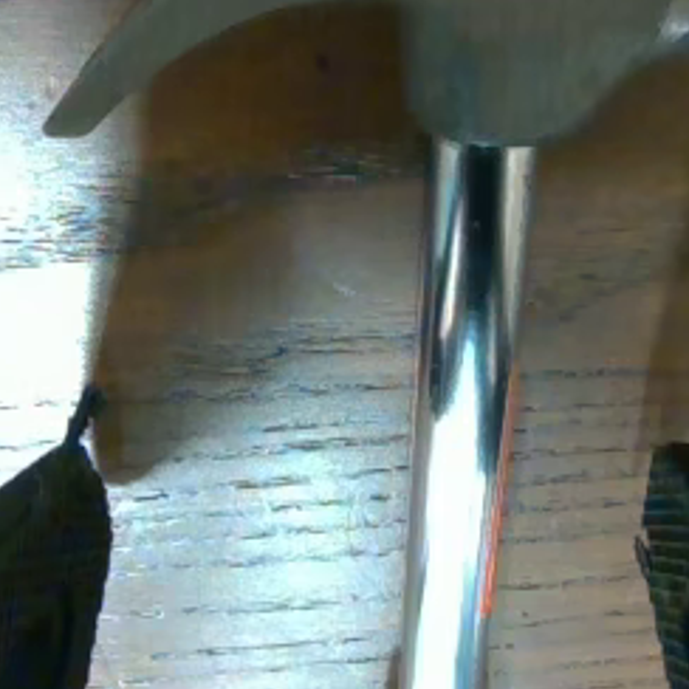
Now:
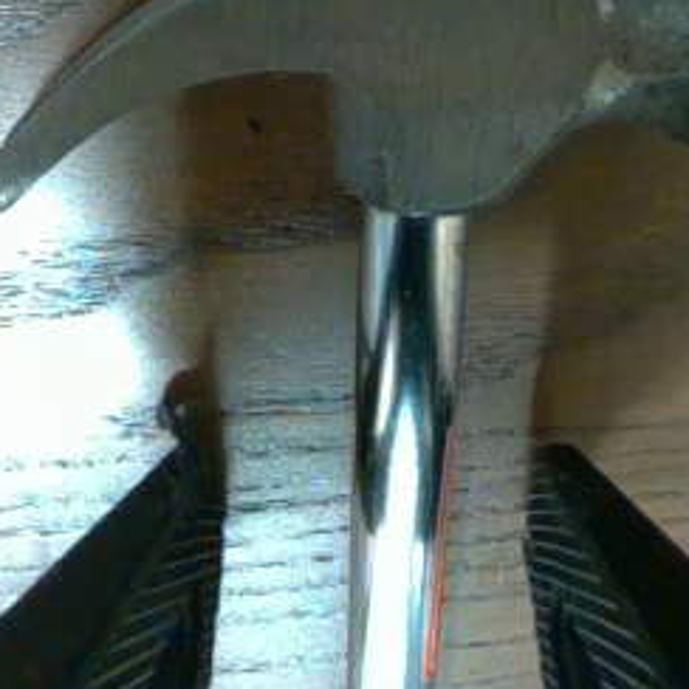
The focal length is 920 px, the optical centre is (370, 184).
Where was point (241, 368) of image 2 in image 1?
[304, 306]
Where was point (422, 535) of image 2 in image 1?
[481, 473]
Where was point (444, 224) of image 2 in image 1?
[515, 155]
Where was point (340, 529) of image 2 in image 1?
[399, 468]
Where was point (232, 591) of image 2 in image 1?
[290, 528]
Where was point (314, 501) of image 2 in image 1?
[374, 439]
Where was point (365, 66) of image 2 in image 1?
out of view
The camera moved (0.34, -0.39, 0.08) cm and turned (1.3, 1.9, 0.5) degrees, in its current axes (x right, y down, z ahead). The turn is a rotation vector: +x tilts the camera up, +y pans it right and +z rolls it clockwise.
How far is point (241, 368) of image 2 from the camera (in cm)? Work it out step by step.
Same point in image 1: (304, 306)
Lens distortion: small
Without the rotation = (304, 306) rotated by (-1.3, -1.9, -0.5) degrees = (274, 328)
Disparity in y = 328 - 368 = -40 px
Pixels from centre = 328 - 184 = 144 px
Depth = (focal length × move down - pixels from centre × move ahead) / disparity = (920 × (-0.39) - 144 × 0.08) / (-40) = (-358.8 - 11.52) / (-40) = -370.32 / (-40) = 9.3 cm
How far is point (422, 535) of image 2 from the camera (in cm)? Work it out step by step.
Same point in image 1: (481, 473)
Lens distortion: small
Without the rotation = (481, 473) rotated by (-1.3, -1.9, -0.5) degrees = (453, 494)
Disparity in y = 494 - 535 = -41 px
Pixels from centre = 494 - 184 = 310 px
Depth = (focal length × move down - pixels from centre × move ahead) / disparity = (920 × (-0.39) - 310 × 0.08) / (-41) = (-358.8 - 24.8) / (-41) = -383.6 / (-41) = 9.4 cm
